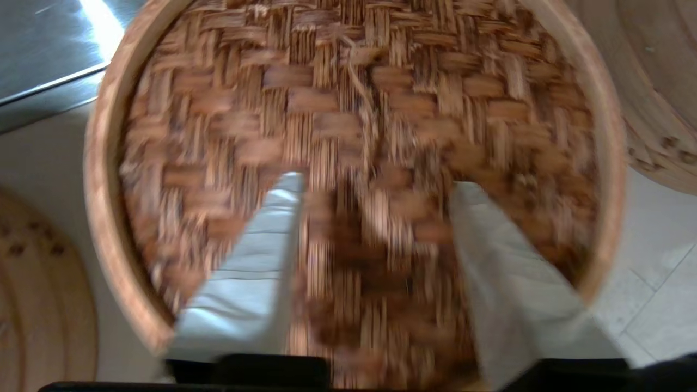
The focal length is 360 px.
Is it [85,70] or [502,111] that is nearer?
[502,111]

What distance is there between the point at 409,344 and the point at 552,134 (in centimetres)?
13.1

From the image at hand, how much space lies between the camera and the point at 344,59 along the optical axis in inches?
7.49

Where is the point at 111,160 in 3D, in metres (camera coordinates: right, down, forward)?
(-0.123, -0.021, 0.183)

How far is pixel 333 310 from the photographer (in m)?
0.172

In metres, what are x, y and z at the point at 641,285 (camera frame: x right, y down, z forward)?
(0.237, 0.069, 0.285)

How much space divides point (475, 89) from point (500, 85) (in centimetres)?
1.4

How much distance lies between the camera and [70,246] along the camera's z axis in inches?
10.60

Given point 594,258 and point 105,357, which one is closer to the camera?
point 594,258

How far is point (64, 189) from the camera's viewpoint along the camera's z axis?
0.271m

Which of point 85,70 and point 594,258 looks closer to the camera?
point 594,258

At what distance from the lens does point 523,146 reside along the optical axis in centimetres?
18.4

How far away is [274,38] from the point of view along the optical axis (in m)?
0.194

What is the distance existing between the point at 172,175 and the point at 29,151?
183 mm

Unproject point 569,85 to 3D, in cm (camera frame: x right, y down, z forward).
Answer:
(11.8, -6.1, 18.8)

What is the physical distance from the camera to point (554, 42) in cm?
19.2

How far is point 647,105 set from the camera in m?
0.224

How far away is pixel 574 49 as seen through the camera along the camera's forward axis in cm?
18.7

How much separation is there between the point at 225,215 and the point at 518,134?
0.157 metres

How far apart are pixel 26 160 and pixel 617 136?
1.304 feet

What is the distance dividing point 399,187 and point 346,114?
0.047m
